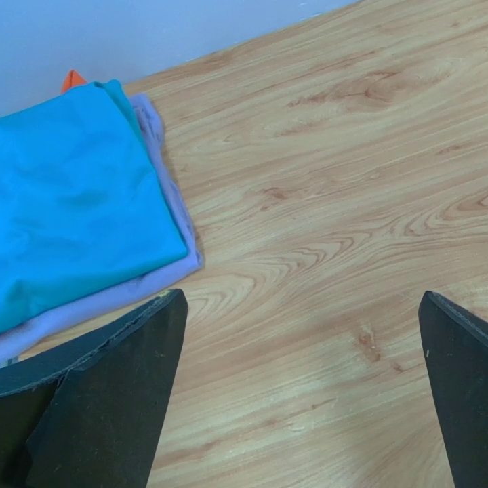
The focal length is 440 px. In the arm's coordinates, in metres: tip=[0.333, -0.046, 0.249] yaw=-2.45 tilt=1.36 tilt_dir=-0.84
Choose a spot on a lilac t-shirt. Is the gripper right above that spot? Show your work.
Lilac t-shirt: at (103, 303)
Spot straight below the gripper: (356, 406)
Offset right in the picture ≈ -0.232 m
Offset up in the picture ≈ 0.092 m
Picture right, in the arm's axes = (cos(yaw), sin(yaw)) = (cos(-2.45), sin(-2.45)) = (-0.770, -0.638)
Picture up, in the arm's axes = (-sin(yaw), cos(yaw)) = (0.638, -0.770)
Move = offset right × picture right + offset up × picture up = -0.232 × (-0.770, -0.638) + 0.092 × (0.638, -0.770) = (0.237, 0.077) m
Target = tip + move = (0.333, -0.046) + (0.237, 0.077) = (0.570, 0.031) m
Distance to move = √(0.237² + 0.077²) = 0.249 m
Lined up (within 0.02 m)? 0.249 ≥ 0.02, so no
